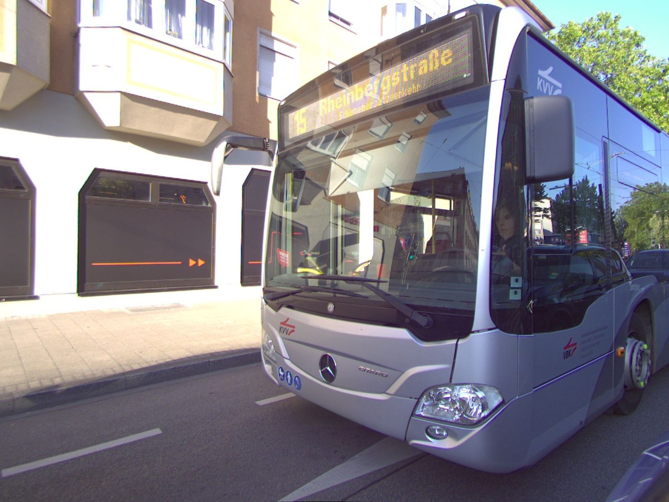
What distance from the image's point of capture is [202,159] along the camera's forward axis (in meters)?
9.66

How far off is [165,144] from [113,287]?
3.15 meters

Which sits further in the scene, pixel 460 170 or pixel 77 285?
pixel 77 285

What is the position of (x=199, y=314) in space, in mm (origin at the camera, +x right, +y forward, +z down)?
(-2606, 7930, 1176)

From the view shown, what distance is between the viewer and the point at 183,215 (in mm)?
9460

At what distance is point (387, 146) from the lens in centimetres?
315

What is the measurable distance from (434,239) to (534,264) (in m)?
3.25

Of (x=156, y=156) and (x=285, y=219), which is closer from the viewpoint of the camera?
(x=285, y=219)

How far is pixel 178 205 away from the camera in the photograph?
369 inches

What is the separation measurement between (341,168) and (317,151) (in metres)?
0.29

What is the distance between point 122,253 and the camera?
8.58 m

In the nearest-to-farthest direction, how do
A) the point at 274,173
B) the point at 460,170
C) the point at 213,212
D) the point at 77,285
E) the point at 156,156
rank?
1. the point at 460,170
2. the point at 274,173
3. the point at 77,285
4. the point at 156,156
5. the point at 213,212

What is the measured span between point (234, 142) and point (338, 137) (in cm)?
113

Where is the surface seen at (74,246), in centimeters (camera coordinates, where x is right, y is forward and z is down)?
(-506, 794, -8)

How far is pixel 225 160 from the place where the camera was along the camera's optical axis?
12.4 feet

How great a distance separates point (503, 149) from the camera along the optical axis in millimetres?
2336

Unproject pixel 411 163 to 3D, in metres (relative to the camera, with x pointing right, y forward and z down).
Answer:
(0.55, 2.96, -0.60)

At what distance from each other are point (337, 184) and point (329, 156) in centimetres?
28

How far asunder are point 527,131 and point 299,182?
2.17 meters

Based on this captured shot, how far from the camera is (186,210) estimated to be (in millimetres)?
9509

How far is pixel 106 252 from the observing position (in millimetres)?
8388

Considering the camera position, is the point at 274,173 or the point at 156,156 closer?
the point at 274,173

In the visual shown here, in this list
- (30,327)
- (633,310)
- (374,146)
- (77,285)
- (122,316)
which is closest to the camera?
(374,146)
